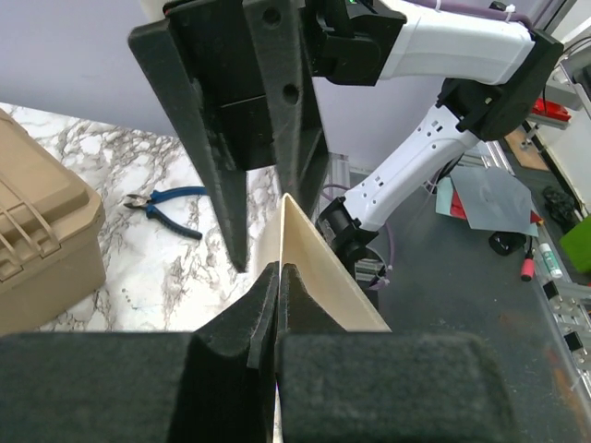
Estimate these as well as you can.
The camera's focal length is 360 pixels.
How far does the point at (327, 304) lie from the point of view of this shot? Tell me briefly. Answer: About 161 millimeters.
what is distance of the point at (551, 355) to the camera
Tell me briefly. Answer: Looks like 659 millimeters.
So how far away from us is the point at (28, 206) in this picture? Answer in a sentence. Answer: The camera is 354 millimeters from the point at (28, 206).
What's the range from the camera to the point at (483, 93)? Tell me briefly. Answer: Estimated at 413 millimeters.
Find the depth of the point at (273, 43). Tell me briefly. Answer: 159 millimeters.
